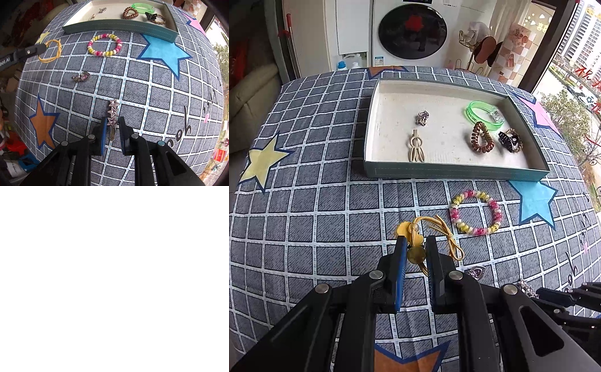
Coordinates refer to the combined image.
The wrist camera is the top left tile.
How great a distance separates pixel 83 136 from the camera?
0.141 metres

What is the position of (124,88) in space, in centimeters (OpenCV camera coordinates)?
(1.9, -1.4, 13.9)

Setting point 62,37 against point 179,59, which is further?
point 62,37

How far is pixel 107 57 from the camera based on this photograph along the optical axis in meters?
0.152

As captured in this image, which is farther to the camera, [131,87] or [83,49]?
[83,49]

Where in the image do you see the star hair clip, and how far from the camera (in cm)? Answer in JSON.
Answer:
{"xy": [113, 113], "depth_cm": 13.3}

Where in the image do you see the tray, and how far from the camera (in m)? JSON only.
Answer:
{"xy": [118, 28], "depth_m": 0.149}

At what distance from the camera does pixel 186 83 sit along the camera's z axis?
120 millimetres

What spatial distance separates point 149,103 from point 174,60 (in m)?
0.103

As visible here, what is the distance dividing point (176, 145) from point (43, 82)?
32.6cm

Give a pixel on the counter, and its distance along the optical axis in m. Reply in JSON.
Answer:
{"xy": [143, 93], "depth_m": 0.133}

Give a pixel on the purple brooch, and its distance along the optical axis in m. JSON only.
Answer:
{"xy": [81, 77], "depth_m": 0.149}

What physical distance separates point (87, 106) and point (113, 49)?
118 millimetres

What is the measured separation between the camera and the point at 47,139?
0.509 ft

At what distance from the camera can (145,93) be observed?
0.132 metres

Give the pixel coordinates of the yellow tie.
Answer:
(50,51)

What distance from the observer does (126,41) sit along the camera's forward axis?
0.495 feet

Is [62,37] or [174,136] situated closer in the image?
[174,136]

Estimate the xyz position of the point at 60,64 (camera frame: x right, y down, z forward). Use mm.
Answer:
(-121, -79, 172)

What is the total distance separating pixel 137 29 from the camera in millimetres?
138

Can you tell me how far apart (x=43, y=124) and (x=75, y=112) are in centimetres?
10.8

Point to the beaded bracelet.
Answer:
[105,44]

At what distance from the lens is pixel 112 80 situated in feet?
0.473
